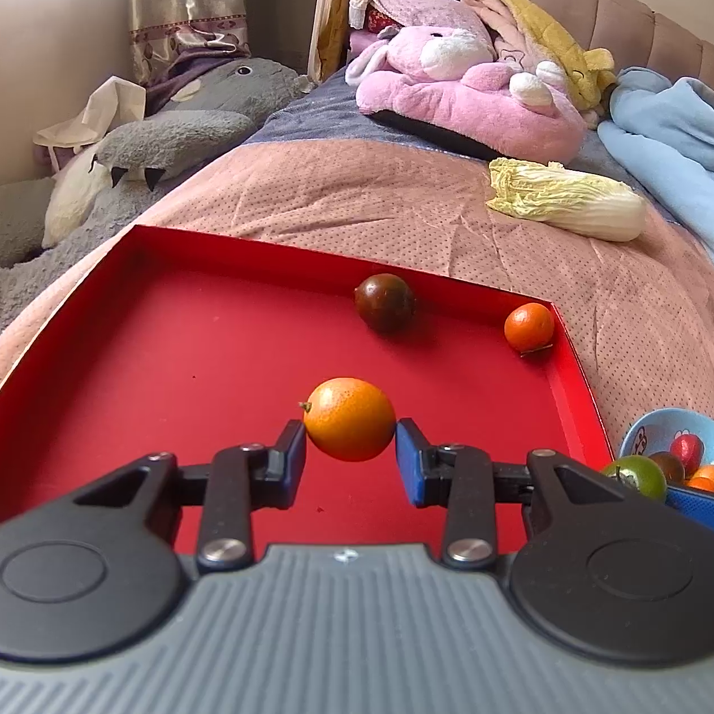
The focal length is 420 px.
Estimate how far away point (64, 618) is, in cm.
3.8
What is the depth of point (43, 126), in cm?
88.2
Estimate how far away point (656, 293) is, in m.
0.37
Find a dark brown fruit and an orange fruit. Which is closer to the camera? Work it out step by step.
Dark brown fruit: at (384, 299), depth ≈ 27.4 cm
Orange fruit: at (349, 416), depth ≈ 14.4 cm
Depths: 14.4 < 27.4
Closer: orange fruit
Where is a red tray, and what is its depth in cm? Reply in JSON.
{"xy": [189, 345], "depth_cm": 25.3}
